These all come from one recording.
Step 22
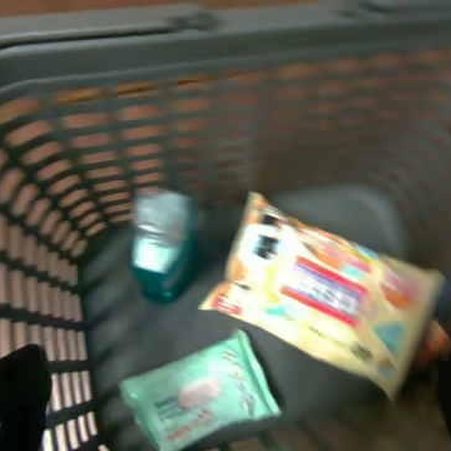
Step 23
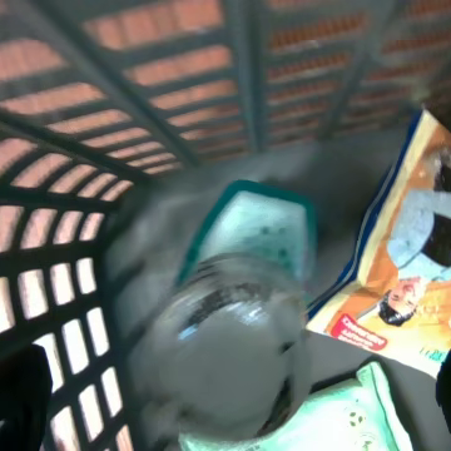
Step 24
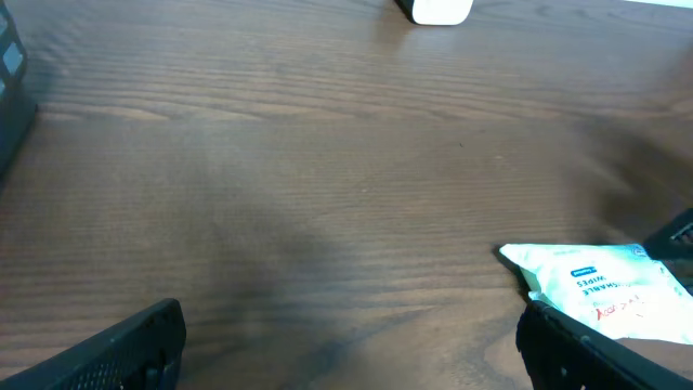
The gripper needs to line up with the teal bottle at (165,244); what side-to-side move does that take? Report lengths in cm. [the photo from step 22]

Left 5.3 cm

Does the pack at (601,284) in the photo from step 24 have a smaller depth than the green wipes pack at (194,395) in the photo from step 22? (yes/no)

Yes

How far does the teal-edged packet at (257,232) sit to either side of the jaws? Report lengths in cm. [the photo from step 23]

Right 0.5 cm

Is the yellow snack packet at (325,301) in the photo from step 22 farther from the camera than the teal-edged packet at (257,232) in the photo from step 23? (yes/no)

Yes

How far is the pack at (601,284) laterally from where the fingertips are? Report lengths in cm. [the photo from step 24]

Right 16.3 cm

